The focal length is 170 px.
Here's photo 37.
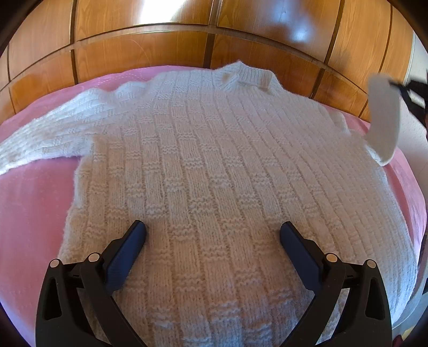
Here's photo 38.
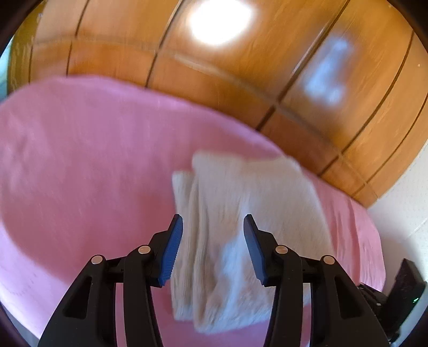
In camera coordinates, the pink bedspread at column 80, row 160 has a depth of 0.19 m.
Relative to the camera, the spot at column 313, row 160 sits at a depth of 0.60 m.
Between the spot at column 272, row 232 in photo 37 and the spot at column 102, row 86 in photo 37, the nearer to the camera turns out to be the spot at column 272, row 232 in photo 37.
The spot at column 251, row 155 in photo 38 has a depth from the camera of 0.42 m.
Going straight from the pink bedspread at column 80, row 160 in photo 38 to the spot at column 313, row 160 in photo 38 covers 0.74 m.
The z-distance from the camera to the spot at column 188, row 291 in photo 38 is 0.14 m.
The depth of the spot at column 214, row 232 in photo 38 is 0.19 m.
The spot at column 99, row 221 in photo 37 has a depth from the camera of 0.09 m.
